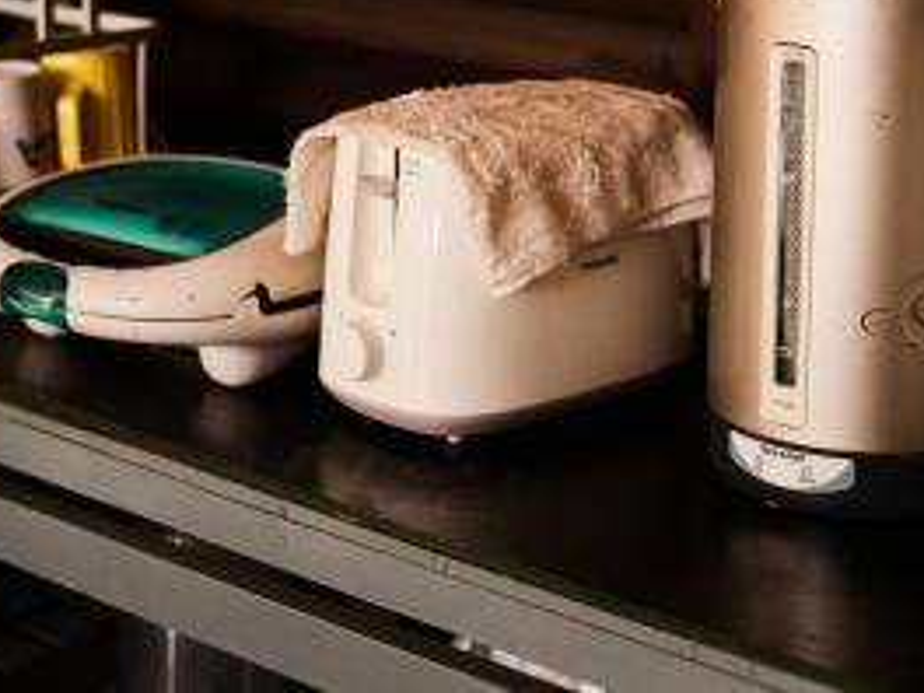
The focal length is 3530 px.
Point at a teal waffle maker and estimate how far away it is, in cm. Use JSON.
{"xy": [152, 260], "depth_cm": 228.9}
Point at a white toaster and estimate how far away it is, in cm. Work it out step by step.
Location: (467, 330)
Edge pixels: (323, 278), (687, 344)
Span in pixels = sqrt((687 - 323)**2 + (344 - 278)**2) = 370 px
Actual span ~ 22.2 cm
Distance = focal length * actual span / span in pixels = 3530 * 22.2 / 370 = 211.8 cm
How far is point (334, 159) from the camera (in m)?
2.198
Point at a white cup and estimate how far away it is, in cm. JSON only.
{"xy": [5, 124], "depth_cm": 264.8}
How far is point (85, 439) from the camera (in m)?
2.210
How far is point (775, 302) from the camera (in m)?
2.021
